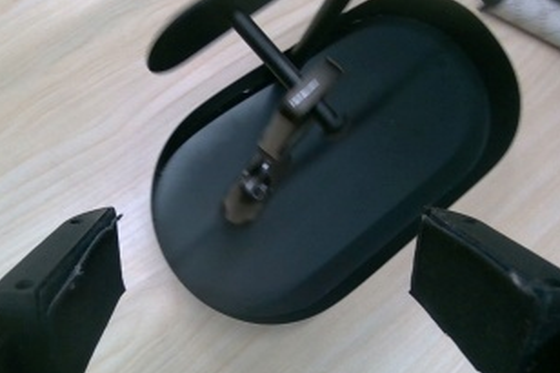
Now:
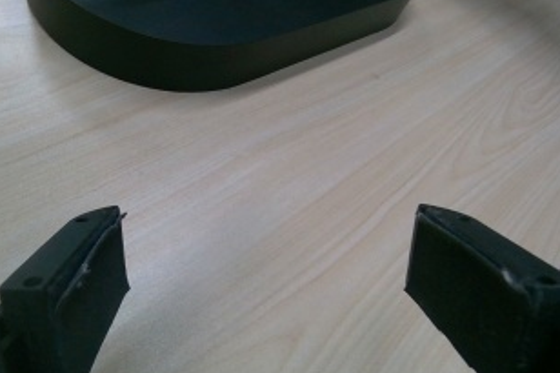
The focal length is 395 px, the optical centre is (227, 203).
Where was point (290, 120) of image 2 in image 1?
[360, 327]
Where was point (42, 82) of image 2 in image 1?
[181, 331]
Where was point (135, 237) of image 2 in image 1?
out of view
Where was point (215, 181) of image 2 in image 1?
out of view
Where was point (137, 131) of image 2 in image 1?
[249, 364]
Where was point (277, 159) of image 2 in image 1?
[347, 370]
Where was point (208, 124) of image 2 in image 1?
[298, 346]
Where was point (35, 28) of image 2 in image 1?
[167, 274]
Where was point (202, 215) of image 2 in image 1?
out of view
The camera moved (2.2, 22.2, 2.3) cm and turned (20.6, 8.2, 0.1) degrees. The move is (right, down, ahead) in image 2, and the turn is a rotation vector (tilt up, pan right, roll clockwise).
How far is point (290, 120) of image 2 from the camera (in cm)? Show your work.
Same point in image 1: (360, 327)
Lens distortion: small
Corrected for the turn = (360, 327) rotated by (-20.6, -8.2, -0.1) degrees = (320, 502)
Parallax in y = 502 - 120 = 382 px
Pixels from centre = 502 - 203 = 299 px
Depth = (focal length × move down - pixels from centre × move ahead) / parallax = (395 × 22.2 - 299 × 2.3) / 382 = (8769 - 687.7) / 382 = 8081.3 / 382 = 21.2 cm
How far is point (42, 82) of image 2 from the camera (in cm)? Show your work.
Same point in image 1: (181, 331)
Lens distortion: small
Corrected for the turn = (181, 331) rotated by (-20.6, -8.2, -0.1) degrees = (105, 526)
Parallax in y = 526 - 82 = 444 px
Pixels from centre = 526 - 203 = 323 px
Depth = (focal length × move down - pixels from centre × move ahead) / parallax = (395 × 22.2 - 323 × 2.3) / 444 = (8769 - 742.9) / 444 = 8026.1 / 444 = 18.1 cm
